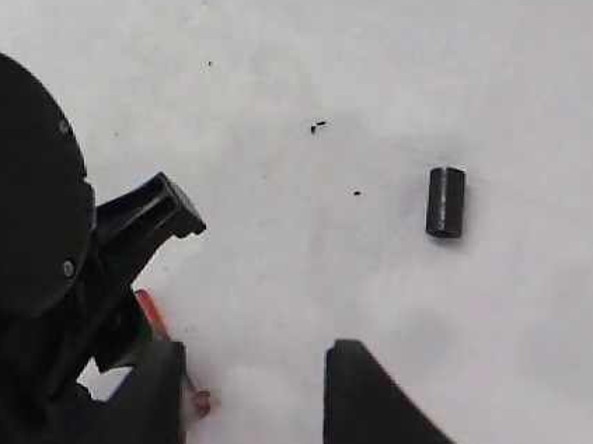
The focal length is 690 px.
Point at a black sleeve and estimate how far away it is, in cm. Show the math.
Position in the image: (443, 203)
Endpoints: (443, 239), (448, 167)
Span in the image = √((448 - 443)² + (239 - 167)²) = 72 px
Real span ≈ 3.5 cm
Depth = focal length · real span / span in the image = 690 · 3.5 / 72 = 33.5 cm
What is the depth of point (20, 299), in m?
0.15
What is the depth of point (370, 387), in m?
0.10
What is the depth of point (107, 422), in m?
0.09
